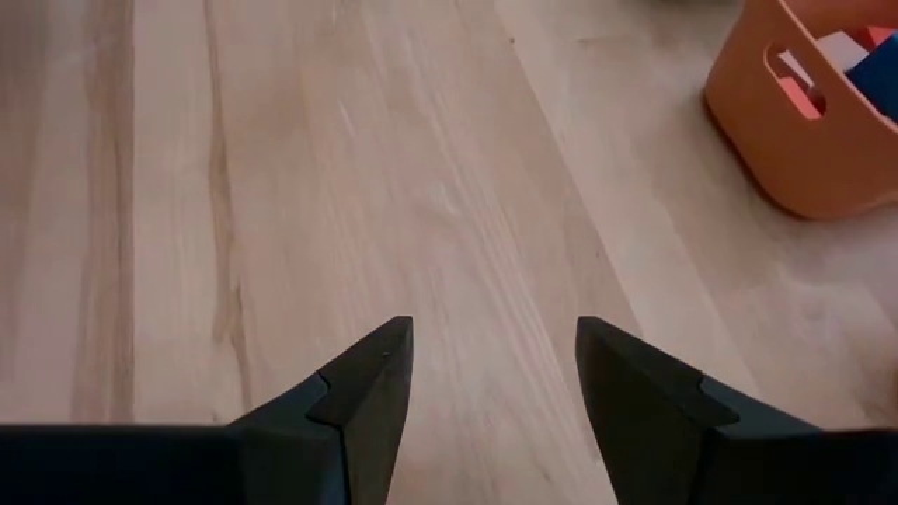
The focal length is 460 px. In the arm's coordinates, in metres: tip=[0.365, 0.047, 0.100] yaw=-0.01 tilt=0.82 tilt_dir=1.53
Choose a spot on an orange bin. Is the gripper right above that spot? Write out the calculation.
Orange bin: pixel (811, 135)
Where the gripper would land: (467, 402)
Offset right in the picture ≈ 0.175 m
Offset up in the picture ≈ 0.125 m
Picture right, in the arm's axes = (cos(yaw), sin(yaw)) = (cos(-0.01), sin(-0.01)) = (1.000, -0.010)
Picture up, in the arm's axes = (-sin(yaw), cos(yaw)) = (0.010, 1.000)
Move = offset right * picture right + offset up * picture up = 0.175 * (1.000, -0.010) + 0.125 * (0.010, 1.000) = (0.176, 0.123) m
Goal = tip + move = (0.365, 0.047) + (0.176, 0.123) = (0.541, 0.170) m
Distance to move = sqrt(0.176^2 + 0.123^2) = 0.215 m
Lined up (within 0.02 m)? 0.215 >= 0.02, so no
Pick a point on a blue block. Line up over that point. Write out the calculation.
Blue block: pixel (874, 72)
Where the gripper would land: (467, 402)
Offset right in the picture ≈ 0.237 m
Offset up in the picture ≈ 0.179 m
Picture right, in the arm's axes = (cos(yaw), sin(yaw)) = (cos(-0.01), sin(-0.01)) = (1.000, -0.010)
Picture up, in the arm's axes = (-sin(yaw), cos(yaw)) = (0.010, 1.000)
Move = offset right * picture right + offset up * picture up = 0.237 * (1.000, -0.010) + 0.179 * (0.010, 1.000) = (0.239, 0.177) m
Goal = tip + move = (0.365, 0.047) + (0.239, 0.177) = (0.604, 0.224) m
Distance to move = sqrt(0.239^2 + 0.177^2) = 0.297 m
Lined up already (within 0.02 m)? 0.297 >= 0.02, so no
